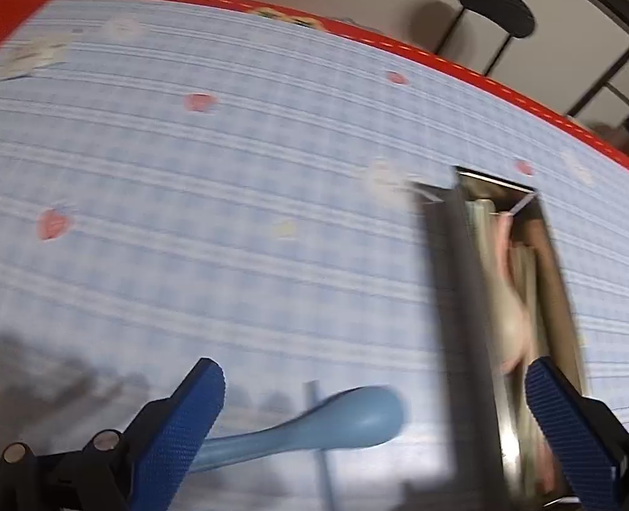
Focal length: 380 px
camera range to the spot at (573,173): 0.42 meters.
the spot at (255,330) z-depth: 0.23 meters.
point-to-point distance the spot at (573,173)–the spot at (208,46): 0.49 meters.
